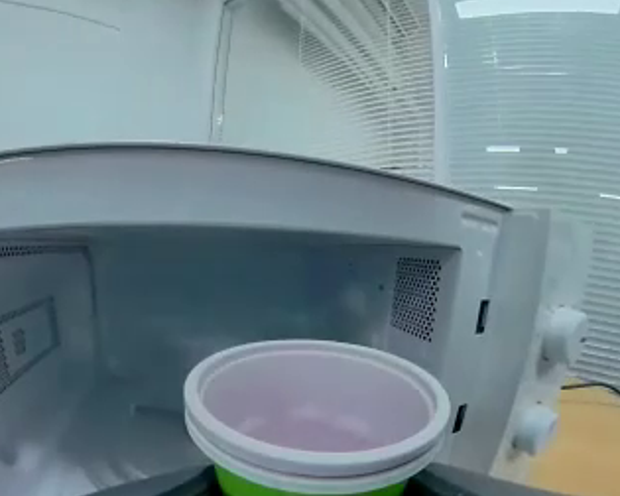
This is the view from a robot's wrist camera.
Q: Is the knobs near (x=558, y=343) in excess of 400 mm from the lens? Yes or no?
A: no
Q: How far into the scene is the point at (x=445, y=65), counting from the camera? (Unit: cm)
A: 94.8 cm
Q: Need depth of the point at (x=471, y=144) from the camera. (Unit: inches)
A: 35.4 in
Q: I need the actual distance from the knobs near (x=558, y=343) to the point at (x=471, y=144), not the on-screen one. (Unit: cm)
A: 89.9 cm
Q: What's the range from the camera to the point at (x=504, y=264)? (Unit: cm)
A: 19.4 cm
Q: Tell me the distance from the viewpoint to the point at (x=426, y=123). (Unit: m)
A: 0.989 m
